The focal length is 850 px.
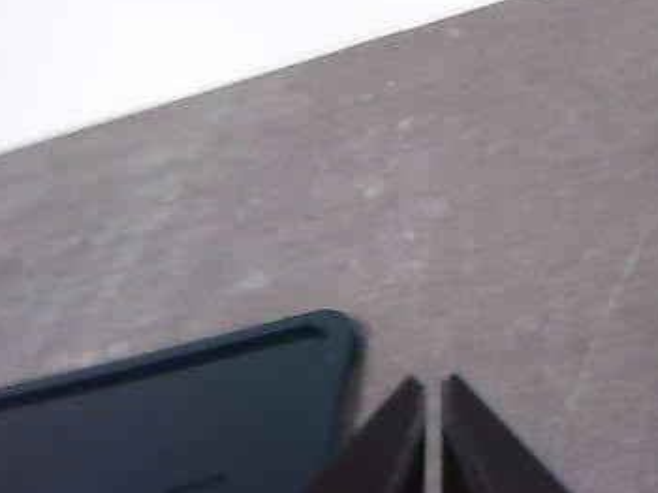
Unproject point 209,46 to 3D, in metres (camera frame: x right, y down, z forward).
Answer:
(-0.101, -0.170, 0.732)

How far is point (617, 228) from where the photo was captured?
37.0 centimetres

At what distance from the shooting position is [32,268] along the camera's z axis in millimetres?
567

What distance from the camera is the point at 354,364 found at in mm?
358

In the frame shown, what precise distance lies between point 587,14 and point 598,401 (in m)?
0.386

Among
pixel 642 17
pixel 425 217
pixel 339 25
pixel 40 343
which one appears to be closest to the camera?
pixel 425 217

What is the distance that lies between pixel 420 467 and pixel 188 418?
0.904 ft

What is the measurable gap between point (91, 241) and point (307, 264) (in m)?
0.188

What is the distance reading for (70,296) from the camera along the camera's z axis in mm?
514

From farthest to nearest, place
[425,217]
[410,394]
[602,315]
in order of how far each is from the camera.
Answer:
[425,217], [602,315], [410,394]

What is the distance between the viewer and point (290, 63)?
732 mm

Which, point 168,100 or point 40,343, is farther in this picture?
point 168,100

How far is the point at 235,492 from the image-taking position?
0.316 metres

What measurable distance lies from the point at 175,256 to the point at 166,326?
0.238ft

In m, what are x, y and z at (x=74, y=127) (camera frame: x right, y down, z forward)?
(-0.225, -0.107, 0.787)

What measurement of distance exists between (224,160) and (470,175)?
21.1 cm

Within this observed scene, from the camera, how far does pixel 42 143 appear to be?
79.4cm

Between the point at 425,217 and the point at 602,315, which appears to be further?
the point at 425,217

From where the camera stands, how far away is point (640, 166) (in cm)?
40.5

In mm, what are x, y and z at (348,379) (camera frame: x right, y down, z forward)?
(8, 53, 348)

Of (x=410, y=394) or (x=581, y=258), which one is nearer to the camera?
(x=410, y=394)

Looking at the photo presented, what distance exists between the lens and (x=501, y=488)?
0.088 meters

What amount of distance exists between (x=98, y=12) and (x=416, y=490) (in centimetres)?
69.7
